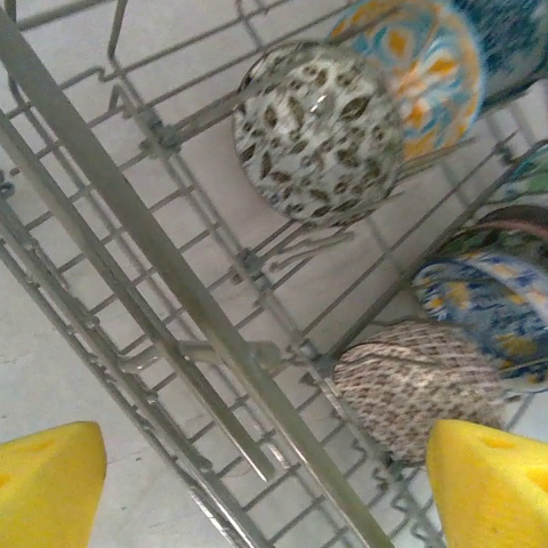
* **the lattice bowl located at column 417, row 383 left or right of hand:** right
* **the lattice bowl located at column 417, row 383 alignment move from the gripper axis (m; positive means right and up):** 0.100, -0.116
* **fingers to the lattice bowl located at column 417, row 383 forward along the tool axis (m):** 0.160
